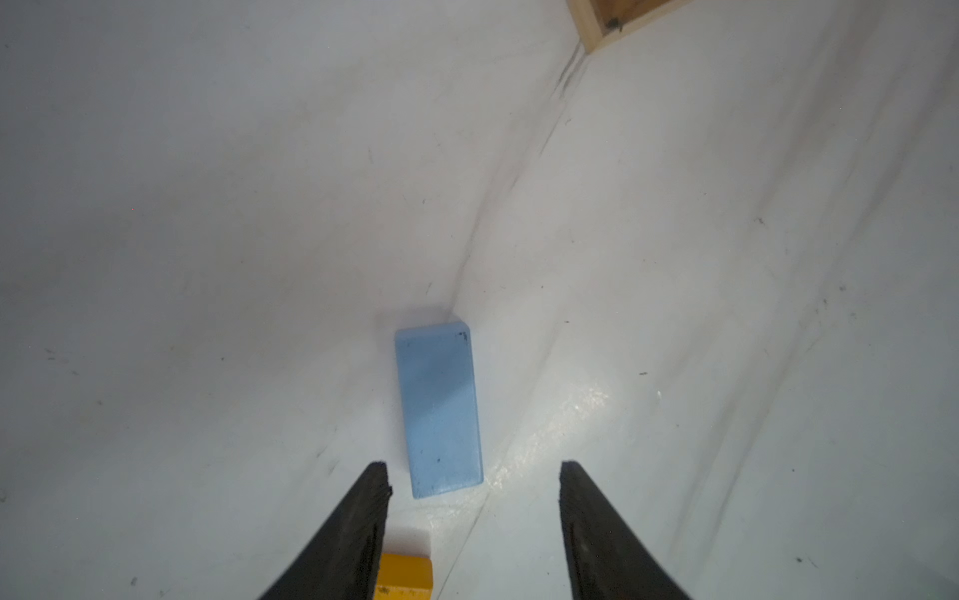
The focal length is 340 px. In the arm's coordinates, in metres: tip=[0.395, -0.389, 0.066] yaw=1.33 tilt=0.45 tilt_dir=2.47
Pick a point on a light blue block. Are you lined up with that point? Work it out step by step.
Light blue block: pixel (439, 411)
Where the gripper would land: (457, 426)
Error right in the picture ≈ -0.007 m
Error up in the picture ≈ 0.007 m
Picture right, in the arm's axes = (cos(yaw), sin(yaw)) = (cos(1.33), sin(1.33)) = (0.238, 0.971)
Picture up, in the arm's axes = (-sin(yaw), cos(yaw)) = (-0.971, 0.238)
Move = error right · picture right + error up · picture up = -0.007 · (0.238, 0.971) + 0.007 · (-0.971, 0.238) = (-0.008, -0.005) m
New position = tip + move = (0.395, -0.389) + (-0.008, -0.005) = (0.387, -0.394) m
Length of the move = √((-0.008)² + (-0.005)²) = 0.009 m
Lined up (within 0.02 m)? 0.009 < 0.02, so yes
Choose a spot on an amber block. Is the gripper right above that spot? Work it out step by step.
Amber block: pixel (404, 576)
Where the gripper would land: (457, 426)
Error right in the picture ≈ -0.021 m
Error up in the picture ≈ -0.060 m
Picture right, in the arm's axes = (cos(yaw), sin(yaw)) = (cos(1.33), sin(1.33)) = (0.238, 0.971)
Picture up, in the arm's axes = (-sin(yaw), cos(yaw)) = (-0.971, 0.238)
Move = error right · picture right + error up · picture up = -0.021 · (0.238, 0.971) + (-0.060) · (-0.971, 0.238) = (0.053, -0.035) m
New position = tip + move = (0.395, -0.389) + (0.053, -0.035) = (0.448, -0.424) m
Length of the move = √(0.053² + (-0.035)²) = 0.064 m
Lined up (within 0.02 m)? 0.064 ≥ 0.02, so no
